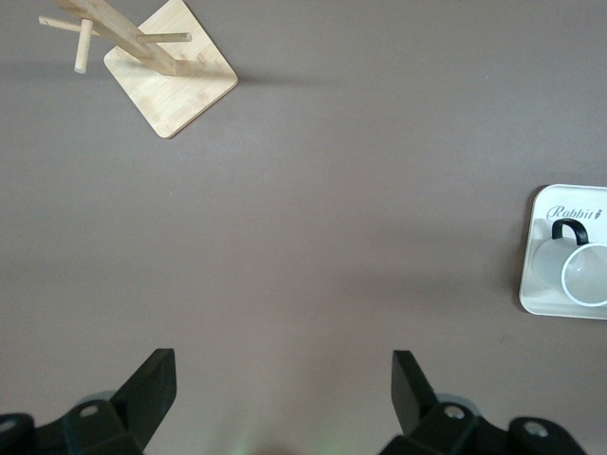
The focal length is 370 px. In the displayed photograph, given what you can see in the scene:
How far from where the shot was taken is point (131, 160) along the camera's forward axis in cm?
61.4

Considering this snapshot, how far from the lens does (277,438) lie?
0.68m

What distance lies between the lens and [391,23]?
0.57 meters

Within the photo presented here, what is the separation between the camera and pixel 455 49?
572 millimetres

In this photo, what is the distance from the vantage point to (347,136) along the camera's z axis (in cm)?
59.7

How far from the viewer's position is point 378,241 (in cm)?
61.9

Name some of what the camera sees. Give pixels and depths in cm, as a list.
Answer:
- cup (583, 270): 59.9 cm
- tray (533, 284): 61.4 cm

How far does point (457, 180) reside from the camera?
600mm

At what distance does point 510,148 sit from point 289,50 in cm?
38.8

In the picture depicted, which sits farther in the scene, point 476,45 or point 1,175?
point 1,175

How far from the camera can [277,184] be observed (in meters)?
0.61

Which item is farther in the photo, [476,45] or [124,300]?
[124,300]

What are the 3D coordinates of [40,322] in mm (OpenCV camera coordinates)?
(-483, 166, 661)

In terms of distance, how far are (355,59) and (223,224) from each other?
343 mm

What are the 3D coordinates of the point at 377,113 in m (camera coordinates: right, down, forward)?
(0.115, -0.190, 0.590)

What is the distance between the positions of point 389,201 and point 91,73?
1.748ft

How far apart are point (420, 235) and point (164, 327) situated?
1.560 ft
